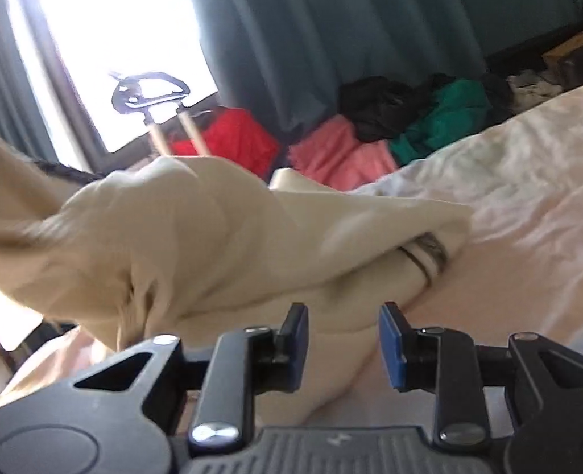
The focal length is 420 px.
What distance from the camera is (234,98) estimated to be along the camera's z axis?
1.53m

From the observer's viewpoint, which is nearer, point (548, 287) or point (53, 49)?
point (548, 287)

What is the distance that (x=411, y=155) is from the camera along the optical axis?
1.12 meters

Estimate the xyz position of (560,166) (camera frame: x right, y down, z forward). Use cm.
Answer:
(29.5, -7.6, 39.6)

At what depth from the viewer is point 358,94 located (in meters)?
1.43

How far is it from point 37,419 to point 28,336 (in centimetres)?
171.3

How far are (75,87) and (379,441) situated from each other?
2.13m

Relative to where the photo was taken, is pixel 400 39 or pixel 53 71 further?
pixel 53 71

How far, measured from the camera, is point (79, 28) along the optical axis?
164.8 cm

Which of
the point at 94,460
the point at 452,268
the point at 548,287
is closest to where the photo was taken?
the point at 94,460

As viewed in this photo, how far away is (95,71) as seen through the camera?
1726mm

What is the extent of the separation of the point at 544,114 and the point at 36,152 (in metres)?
1.94

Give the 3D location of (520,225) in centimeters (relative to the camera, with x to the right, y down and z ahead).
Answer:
(21.0, -0.9, 35.2)

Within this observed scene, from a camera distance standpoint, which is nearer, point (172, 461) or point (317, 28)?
point (172, 461)

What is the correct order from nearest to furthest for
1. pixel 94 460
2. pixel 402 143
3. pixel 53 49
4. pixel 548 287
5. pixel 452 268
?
pixel 94 460 < pixel 548 287 < pixel 452 268 < pixel 402 143 < pixel 53 49

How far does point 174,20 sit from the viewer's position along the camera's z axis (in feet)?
5.20

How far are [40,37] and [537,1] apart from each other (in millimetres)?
2265

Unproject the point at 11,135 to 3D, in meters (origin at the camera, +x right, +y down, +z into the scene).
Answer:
(-1.345, -0.450, 1.648)

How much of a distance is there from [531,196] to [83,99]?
77.66 inches

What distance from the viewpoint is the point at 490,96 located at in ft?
3.38

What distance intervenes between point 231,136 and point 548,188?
1074mm

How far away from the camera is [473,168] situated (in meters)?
0.50

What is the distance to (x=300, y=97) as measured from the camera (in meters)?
1.51
